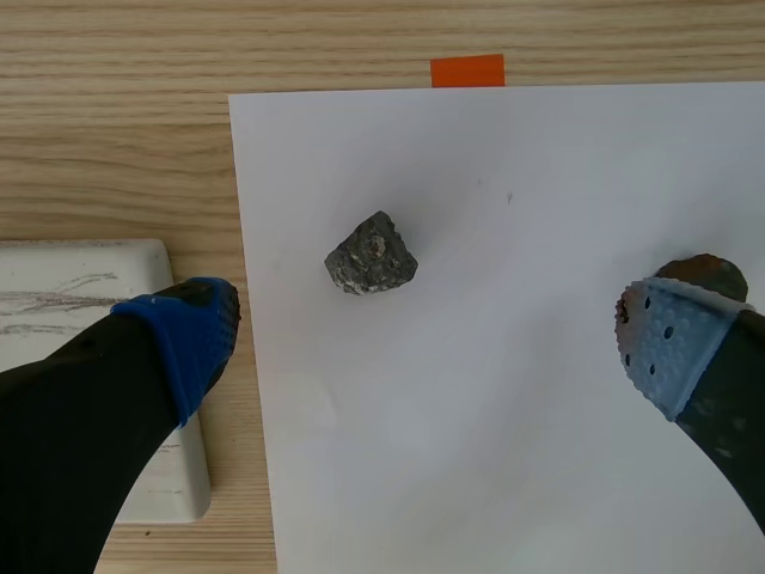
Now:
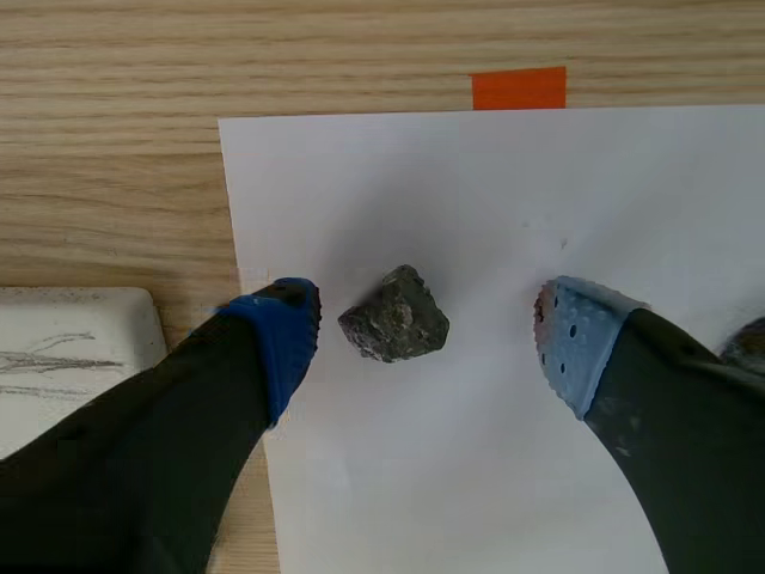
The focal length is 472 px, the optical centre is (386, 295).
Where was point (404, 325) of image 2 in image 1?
[378, 254]
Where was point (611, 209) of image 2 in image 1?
[546, 168]
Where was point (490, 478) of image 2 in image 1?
[458, 412]
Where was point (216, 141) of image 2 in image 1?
[226, 113]
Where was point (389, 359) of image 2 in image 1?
[366, 287]
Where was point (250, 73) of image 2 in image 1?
[256, 58]
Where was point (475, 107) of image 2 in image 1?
[433, 85]
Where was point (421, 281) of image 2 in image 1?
[392, 225]
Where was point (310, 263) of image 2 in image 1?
[304, 216]
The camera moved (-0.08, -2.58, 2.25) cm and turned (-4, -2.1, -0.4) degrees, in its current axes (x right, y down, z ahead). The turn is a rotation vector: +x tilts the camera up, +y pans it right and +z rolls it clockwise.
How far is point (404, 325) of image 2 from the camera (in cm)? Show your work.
Match in image 1: (378, 254)
Lens distortion: small
Corrected for the turn = (378, 254) rotated by (4, 2.1, 0.4) degrees = (396, 221)
Disparity in y = 221 − 325 = -104 px
Pixels from centre = 221 − 295 = -74 px
Depth = (focal length × move down − pixels from centre × move ahead) / disparity = (472 × (-2.58) − (-74) × 2.25) / (-104) = (-1217.76 − (-166.5)) / (-104) = -1051.26 / (-104) = 10.1 cm
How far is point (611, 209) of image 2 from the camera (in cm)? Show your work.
Match in image 1: (546, 168)
Lens distortion: small
Corrected for the turn = (546, 168) rotated by (4, 2.1, 0.4) degrees = (570, 131)
Disparity in y = 131 − 209 = -78 px
Pixels from centre = 131 − 295 = -164 px
Depth = (focal length × move down − pixels from centre × move ahead) / disparity = (472 × (-2.58) − (-164) × 2.25) / (-78) = (-1217.76 − (-369)) / (-78) = -848.76 / (-78) = 10.9 cm
